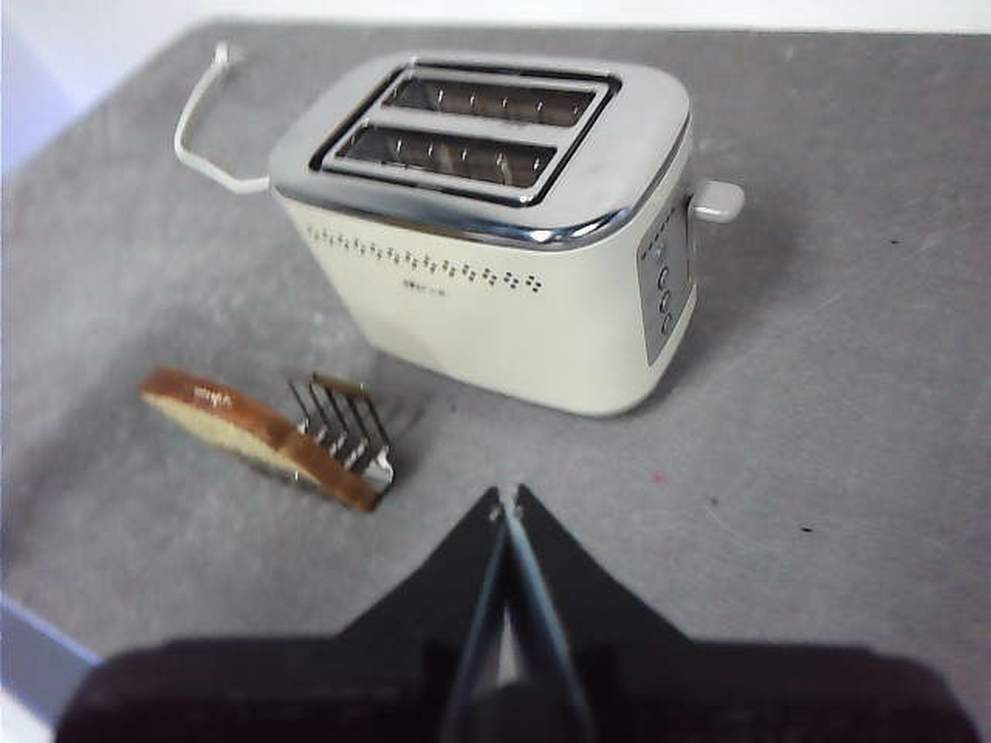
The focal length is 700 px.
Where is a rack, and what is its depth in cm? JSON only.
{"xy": [344, 426], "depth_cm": 51.6}
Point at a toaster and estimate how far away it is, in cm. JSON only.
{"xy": [496, 246], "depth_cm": 35.8}
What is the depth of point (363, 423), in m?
0.511
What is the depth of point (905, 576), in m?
0.381
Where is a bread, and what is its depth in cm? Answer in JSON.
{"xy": [246, 431], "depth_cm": 37.7}
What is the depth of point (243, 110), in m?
0.853
